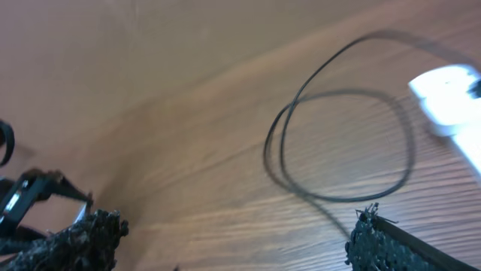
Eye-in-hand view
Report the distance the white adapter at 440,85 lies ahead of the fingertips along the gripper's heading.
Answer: About 25.9 cm along the axis.
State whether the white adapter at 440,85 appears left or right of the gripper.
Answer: Should be right.
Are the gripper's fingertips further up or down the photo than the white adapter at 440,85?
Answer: In the photo, the gripper's fingertips appear further down.
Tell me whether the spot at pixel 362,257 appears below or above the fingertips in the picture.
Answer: The spot at pixel 362,257 appears below the fingertips in the picture.
